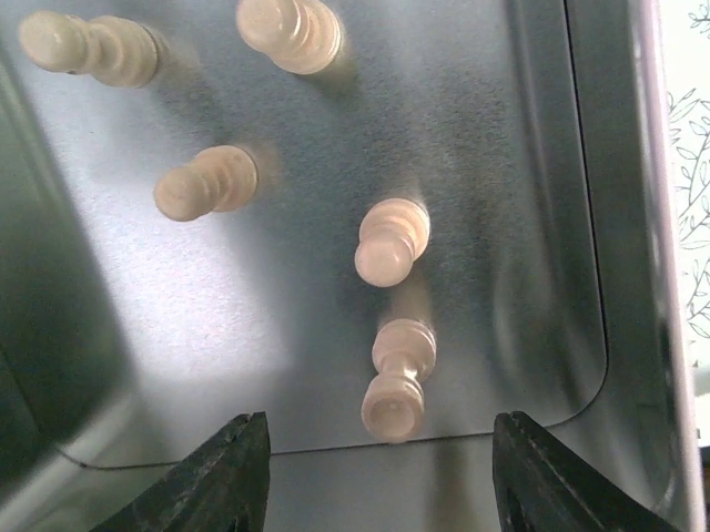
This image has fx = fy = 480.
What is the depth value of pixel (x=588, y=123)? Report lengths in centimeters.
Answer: 10.4 centimeters
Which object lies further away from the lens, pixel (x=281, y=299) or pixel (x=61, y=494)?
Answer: pixel (x=61, y=494)
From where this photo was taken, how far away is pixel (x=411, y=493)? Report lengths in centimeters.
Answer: 14.7 centimeters
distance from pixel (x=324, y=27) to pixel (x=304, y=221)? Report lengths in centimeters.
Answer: 4.6 centimeters
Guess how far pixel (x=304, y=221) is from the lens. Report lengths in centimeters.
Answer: 12.6 centimeters
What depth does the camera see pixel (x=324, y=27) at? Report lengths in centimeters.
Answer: 10.2 centimeters
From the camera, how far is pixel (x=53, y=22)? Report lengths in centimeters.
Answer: 9.2 centimeters
